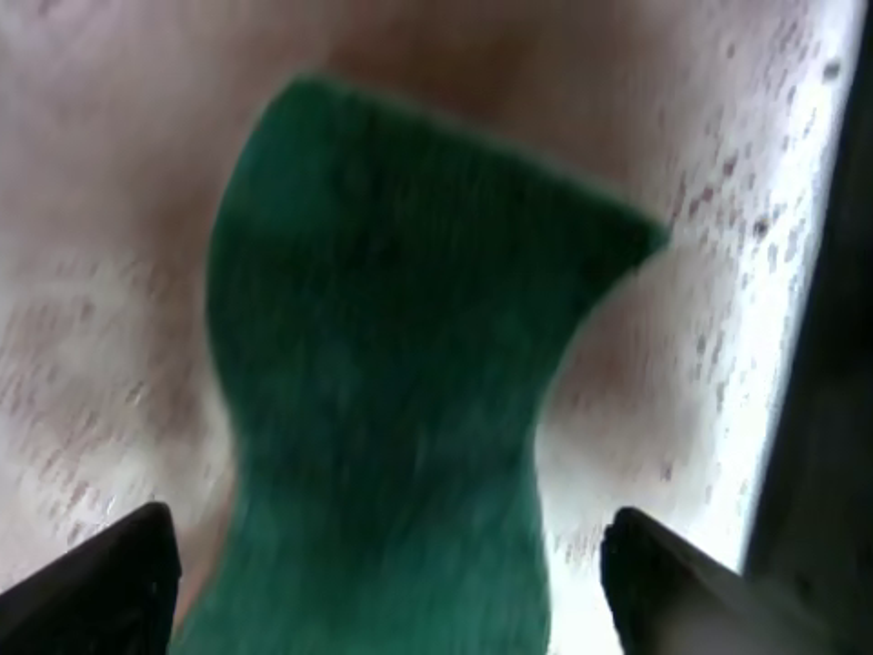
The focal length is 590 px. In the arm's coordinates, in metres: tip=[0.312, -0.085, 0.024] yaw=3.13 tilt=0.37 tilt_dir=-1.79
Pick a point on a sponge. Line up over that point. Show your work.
Sponge: pixel (388, 364)
Where the gripper would land: (382, 521)
Offset right in the image ~ 0.001 m
Offset up in the image ~ 0.027 m
Image right, in the arm's axes = (cos(yaw), sin(yaw)) = (cos(3.13), sin(3.13)) = (-1.000, 0.012)
Image up, in the arm's axes = (-sin(yaw), cos(yaw)) = (-0.012, -1.000)
Move = offset right * image right + offset up * image up = 0.001 * (-1.000, 0.012) + 0.027 * (-0.012, -1.000) = (-0.001, -0.027) m
New position = tip + move = (0.312, -0.085) + (-0.001, -0.027) = (0.311, -0.112) m
Length of the move = sqrt((-0.001)**2 + (-0.027)**2) = 0.027 m
Already lined up (within 0.02 m)? 0.027 >= 0.02, so no
